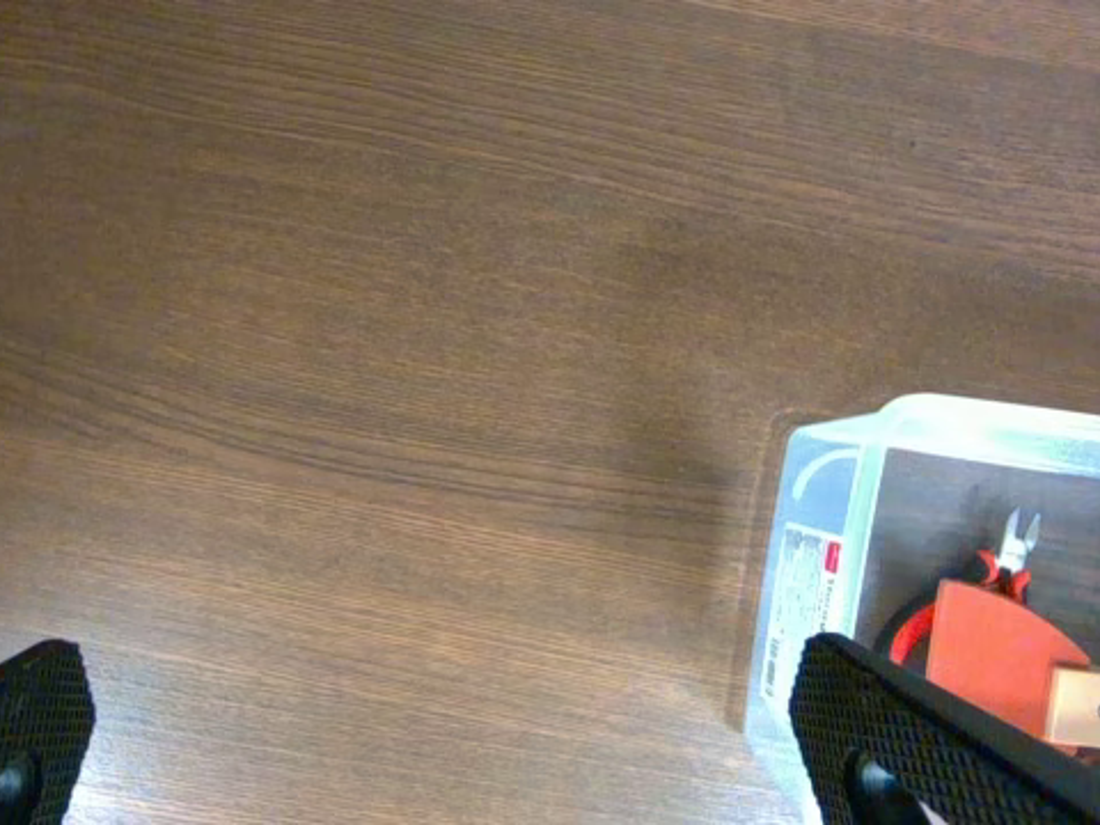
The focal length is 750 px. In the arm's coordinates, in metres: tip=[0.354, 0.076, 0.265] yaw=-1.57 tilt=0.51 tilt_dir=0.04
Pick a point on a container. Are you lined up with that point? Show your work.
Container: at (910, 477)
Where the gripper would land: (455, 510)
Gap right in the image ≈ 0.227 m
Gap up in the image ≈ 0.019 m
Image right, in the arm's axes = (cos(yaw), sin(yaw)) = (cos(-1.57), sin(-1.57)) = (0.001, -1.000)
Image up, in the arm's axes = (-sin(yaw), cos(yaw)) = (1.000, 0.001)
Move = gap right × image right + gap up × image up = 0.227 × (0.001, -1.000) + 0.019 × (1.000, 0.001) = (0.019, -0.227) m
New position = tip + move = (0.354, 0.076) + (0.019, -0.227) = (0.373, -0.151) m
Length of the move = √(0.019² + (-0.227)²) = 0.228 m
Lined up (within 0.02 m)? 0.228 ≥ 0.02, so no
